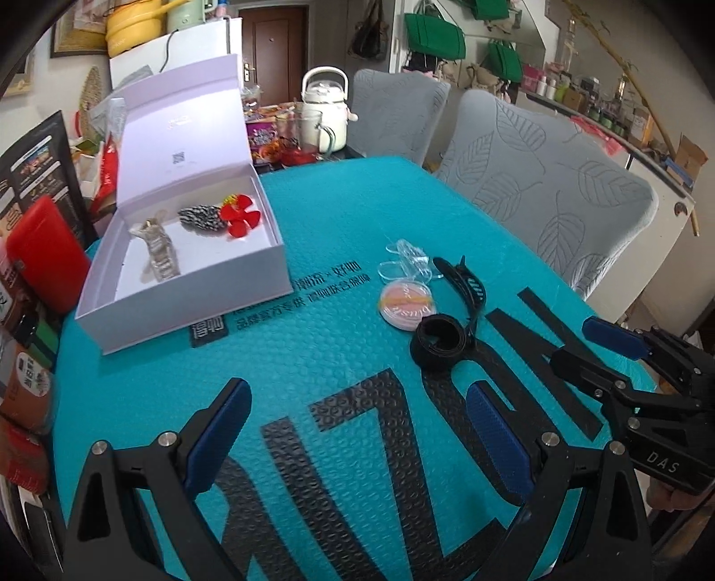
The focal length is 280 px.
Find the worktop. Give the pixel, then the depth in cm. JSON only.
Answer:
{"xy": [339, 365], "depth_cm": 21.1}

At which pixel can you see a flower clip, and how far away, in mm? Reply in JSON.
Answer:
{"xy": [240, 220], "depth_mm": 302}

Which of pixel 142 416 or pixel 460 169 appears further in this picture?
pixel 460 169

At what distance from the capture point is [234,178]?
0.343 metres

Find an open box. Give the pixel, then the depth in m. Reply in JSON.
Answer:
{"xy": [187, 286], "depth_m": 0.198}

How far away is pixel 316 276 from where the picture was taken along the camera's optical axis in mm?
274

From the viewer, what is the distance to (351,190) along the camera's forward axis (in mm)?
390

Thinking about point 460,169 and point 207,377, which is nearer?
point 207,377

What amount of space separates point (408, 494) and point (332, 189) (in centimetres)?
38.9

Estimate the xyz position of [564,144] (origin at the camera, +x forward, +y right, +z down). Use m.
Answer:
(0.336, 0.389, -0.296)

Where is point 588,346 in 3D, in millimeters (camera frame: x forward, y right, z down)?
(219, 257, 49)

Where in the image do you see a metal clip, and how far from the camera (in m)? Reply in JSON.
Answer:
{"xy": [157, 250], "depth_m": 0.254}

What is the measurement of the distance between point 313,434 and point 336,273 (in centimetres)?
16.0

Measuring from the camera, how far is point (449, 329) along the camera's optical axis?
214 mm

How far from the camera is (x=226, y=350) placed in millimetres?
212

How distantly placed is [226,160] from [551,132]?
1.896 ft

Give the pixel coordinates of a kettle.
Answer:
(323, 111)

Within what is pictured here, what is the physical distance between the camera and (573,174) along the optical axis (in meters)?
0.330

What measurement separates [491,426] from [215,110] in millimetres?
514

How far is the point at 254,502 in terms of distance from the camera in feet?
0.450

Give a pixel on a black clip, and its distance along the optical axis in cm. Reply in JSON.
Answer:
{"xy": [467, 286], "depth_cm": 25.1}

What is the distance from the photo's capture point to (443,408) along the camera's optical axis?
190 millimetres
